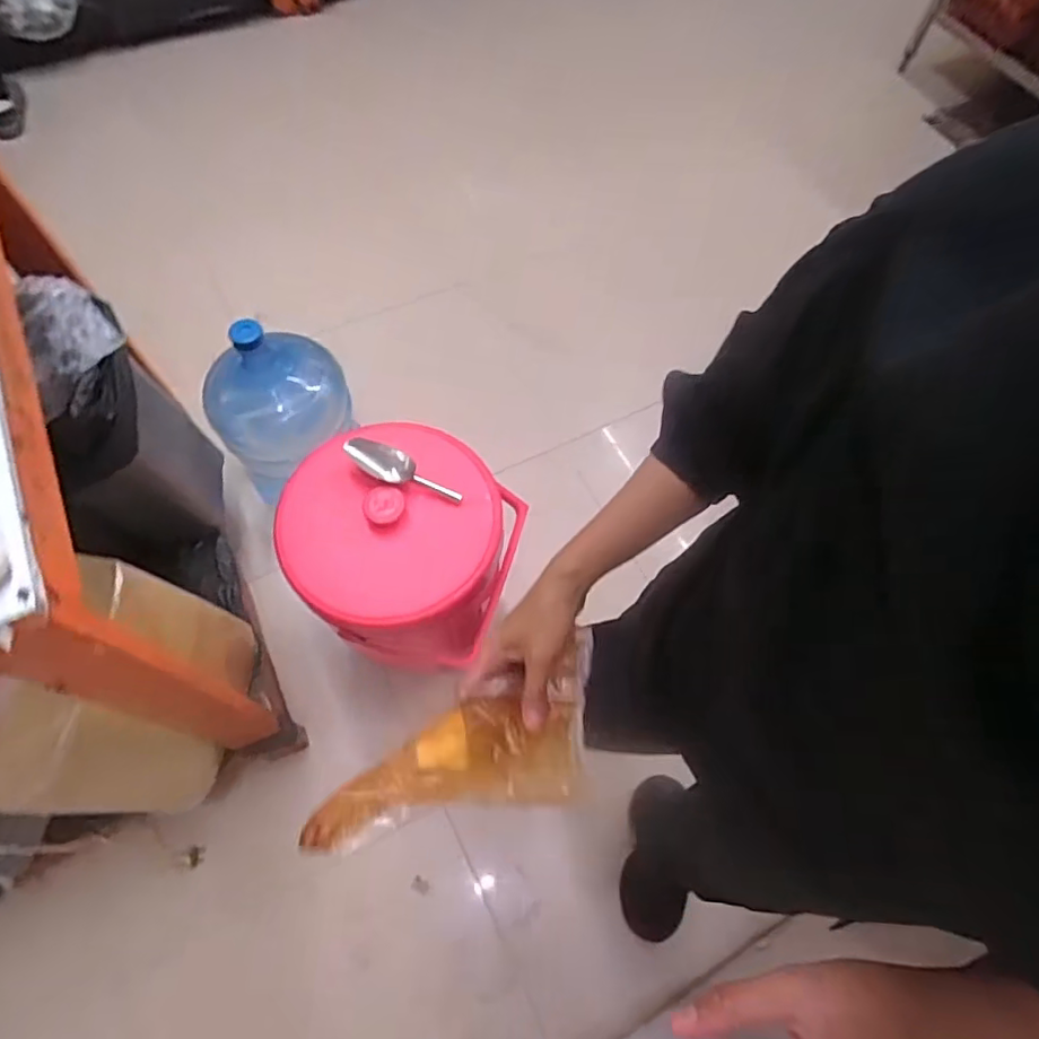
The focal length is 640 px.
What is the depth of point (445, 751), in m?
0.45
